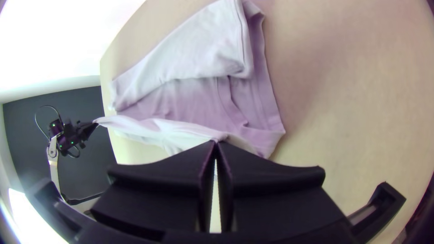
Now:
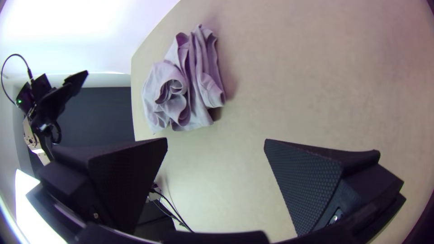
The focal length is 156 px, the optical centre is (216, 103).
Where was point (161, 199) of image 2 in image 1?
hidden
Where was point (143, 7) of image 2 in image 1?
[105, 15]
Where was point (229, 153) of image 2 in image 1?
hidden
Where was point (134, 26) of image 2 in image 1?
[99, 32]
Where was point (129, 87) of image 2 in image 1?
[100, 86]
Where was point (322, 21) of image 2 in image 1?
[272, 39]
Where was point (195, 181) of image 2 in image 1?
hidden
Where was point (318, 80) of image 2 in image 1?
[264, 99]
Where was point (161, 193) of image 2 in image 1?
hidden
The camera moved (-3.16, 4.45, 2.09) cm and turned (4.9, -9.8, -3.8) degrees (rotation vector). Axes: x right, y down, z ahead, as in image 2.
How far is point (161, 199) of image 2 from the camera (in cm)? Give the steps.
Same point in image 1: hidden, so can't triangulate
Depth by eye ≈ 57.5 cm
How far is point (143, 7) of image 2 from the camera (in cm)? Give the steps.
Same point in image 1: (105, 15)
Lens distortion: too large to triangulate
Depth by eye ≈ 40.8 cm
